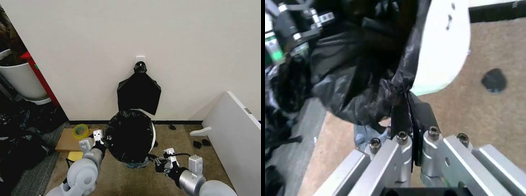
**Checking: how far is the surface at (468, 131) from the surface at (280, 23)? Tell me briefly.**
Approximately 46.6 cm.

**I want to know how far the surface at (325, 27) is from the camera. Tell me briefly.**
Somewhere near 23.9 cm.

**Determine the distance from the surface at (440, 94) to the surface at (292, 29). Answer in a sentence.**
I get 42.7 cm.

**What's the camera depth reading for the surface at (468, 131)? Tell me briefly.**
Estimated at 39.2 cm.

